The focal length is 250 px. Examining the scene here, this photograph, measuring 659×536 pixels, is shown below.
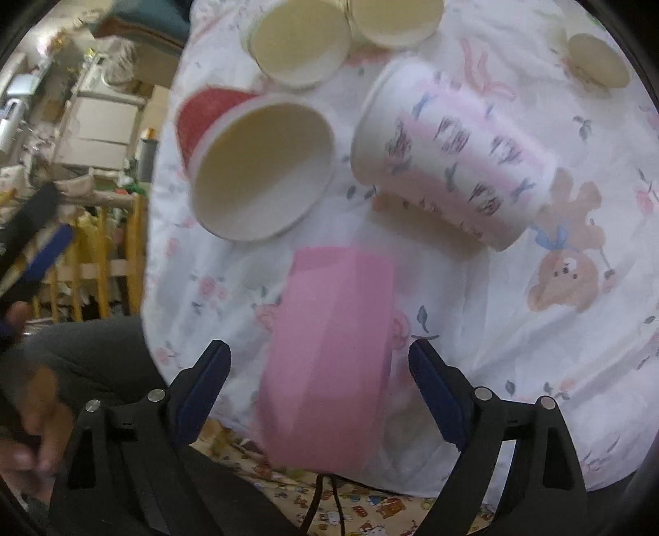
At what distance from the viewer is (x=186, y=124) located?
4.76 inches

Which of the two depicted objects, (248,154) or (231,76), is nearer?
(248,154)

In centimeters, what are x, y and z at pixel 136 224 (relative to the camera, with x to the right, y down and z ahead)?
(-101.7, -27.6, 112.7)

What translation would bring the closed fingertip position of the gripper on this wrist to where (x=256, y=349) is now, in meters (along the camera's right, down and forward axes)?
(-0.046, 0.018, 0.045)

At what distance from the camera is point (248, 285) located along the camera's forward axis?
0.591 ft

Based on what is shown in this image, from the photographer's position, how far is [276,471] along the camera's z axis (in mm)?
256

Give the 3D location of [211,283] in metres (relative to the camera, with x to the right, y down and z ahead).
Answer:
(-0.090, 0.008, 0.198)

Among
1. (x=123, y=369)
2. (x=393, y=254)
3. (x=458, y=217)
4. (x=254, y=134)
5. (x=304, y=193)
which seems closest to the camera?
(x=458, y=217)

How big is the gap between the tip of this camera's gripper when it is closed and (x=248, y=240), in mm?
74

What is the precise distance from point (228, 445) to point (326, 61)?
1.578ft

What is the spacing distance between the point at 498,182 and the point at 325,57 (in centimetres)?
15.1

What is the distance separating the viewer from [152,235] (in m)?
0.238

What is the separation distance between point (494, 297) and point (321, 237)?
10.6 centimetres

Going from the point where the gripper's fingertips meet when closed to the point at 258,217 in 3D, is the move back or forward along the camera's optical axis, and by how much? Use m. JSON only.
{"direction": "forward", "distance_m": 0.025}

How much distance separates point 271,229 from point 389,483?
194 millimetres

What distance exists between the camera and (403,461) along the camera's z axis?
11.7cm

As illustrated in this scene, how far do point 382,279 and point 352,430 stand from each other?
71 mm

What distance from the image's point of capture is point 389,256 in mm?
135

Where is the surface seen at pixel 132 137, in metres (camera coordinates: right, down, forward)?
(-1.823, -1.328, 1.688)

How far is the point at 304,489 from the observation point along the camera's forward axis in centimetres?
22.6

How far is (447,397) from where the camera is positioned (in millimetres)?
73

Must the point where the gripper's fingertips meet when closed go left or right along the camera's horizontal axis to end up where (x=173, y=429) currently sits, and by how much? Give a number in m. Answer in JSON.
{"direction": "left", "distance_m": 0.046}

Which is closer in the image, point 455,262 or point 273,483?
point 455,262

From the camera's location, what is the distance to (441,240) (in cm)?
12.0

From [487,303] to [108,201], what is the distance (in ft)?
5.296

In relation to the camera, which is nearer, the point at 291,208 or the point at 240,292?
the point at 291,208

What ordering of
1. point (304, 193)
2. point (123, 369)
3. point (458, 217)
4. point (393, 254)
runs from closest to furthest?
1. point (458, 217)
2. point (393, 254)
3. point (304, 193)
4. point (123, 369)
